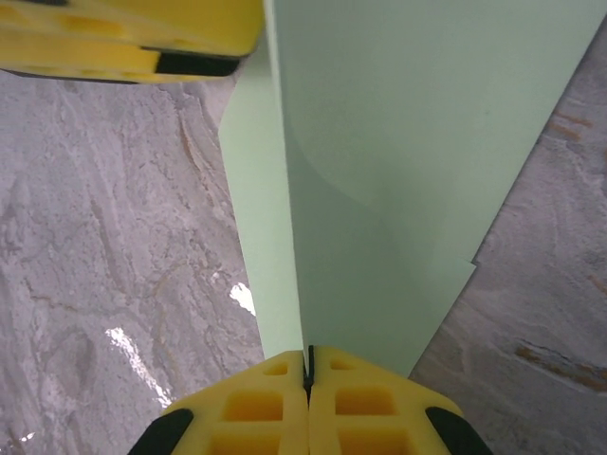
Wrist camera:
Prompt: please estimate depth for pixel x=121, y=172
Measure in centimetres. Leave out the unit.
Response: 15.8

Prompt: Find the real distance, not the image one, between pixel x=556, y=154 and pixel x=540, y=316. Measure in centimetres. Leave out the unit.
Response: 3.8

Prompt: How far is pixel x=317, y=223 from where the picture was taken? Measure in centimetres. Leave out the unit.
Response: 11.2

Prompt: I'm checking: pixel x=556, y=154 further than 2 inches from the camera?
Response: yes

